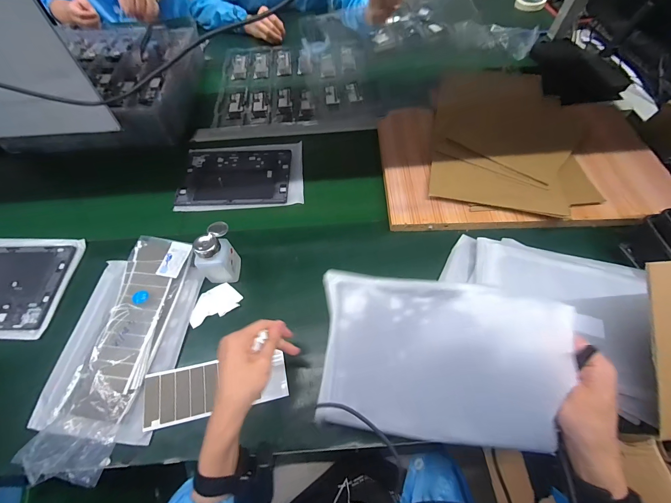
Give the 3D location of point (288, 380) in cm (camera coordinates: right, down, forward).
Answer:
(-7.6, 21.1, 47.9)

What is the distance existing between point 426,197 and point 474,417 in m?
0.407

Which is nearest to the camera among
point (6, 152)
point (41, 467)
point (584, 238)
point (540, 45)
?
point (41, 467)

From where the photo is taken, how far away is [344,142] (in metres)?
0.759

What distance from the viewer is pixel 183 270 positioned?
1.791 feet

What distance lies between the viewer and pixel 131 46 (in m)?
0.833

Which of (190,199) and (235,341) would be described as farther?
(190,199)

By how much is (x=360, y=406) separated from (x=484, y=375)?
0.156m

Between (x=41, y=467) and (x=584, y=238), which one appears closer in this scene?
(x=41, y=467)

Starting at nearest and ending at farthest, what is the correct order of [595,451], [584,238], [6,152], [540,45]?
[595,451] < [584,238] < [6,152] < [540,45]

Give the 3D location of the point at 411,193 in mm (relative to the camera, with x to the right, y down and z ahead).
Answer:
(160, -123, 618)

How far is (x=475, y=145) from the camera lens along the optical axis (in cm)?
66.0

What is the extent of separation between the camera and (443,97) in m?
0.743

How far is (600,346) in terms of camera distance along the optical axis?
451 millimetres

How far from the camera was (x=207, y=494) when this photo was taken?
1.079 ft

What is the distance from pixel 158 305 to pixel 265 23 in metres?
0.937

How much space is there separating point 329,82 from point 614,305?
854mm

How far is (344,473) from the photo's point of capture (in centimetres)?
55.4

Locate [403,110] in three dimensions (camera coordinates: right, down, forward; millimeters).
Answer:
(177, -364, 761)

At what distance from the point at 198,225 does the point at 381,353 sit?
483 mm

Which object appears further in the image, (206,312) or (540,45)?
(540,45)

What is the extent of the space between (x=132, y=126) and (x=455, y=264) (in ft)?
2.671

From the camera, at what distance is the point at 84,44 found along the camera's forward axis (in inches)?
32.85
